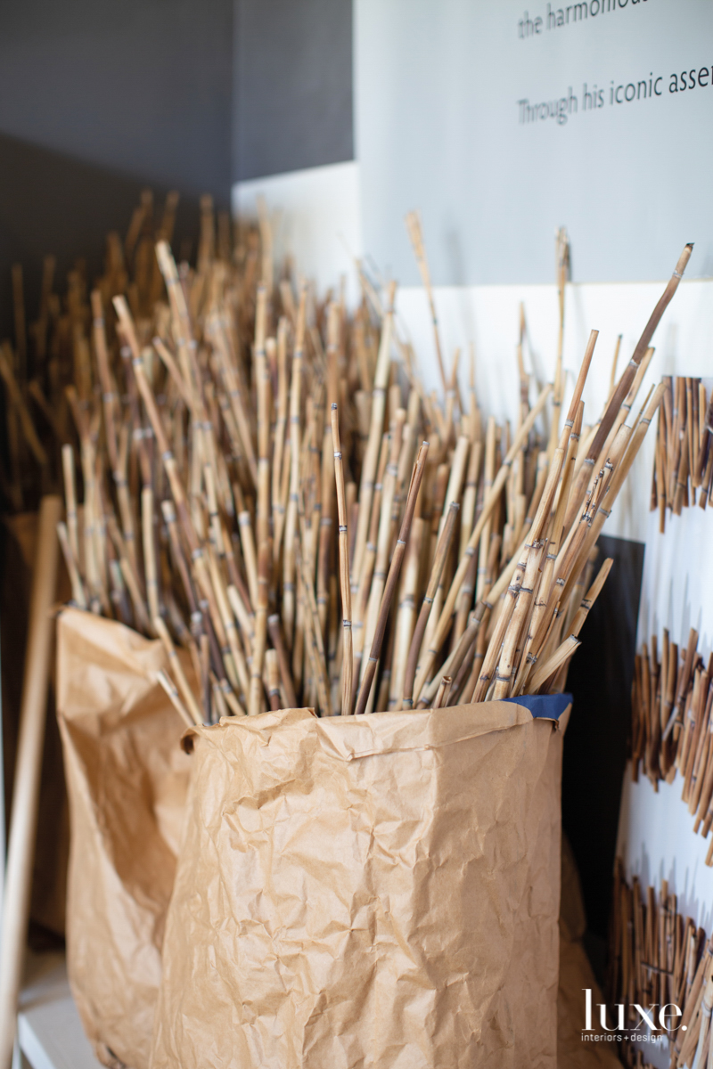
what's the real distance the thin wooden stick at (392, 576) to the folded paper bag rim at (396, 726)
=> Roughly 0.152 m in a straight line.
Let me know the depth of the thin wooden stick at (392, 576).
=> It's 0.995 m away.
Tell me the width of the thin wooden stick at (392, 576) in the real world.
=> About 0.009 m.
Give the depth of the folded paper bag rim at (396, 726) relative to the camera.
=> Its depth is about 0.948 m.
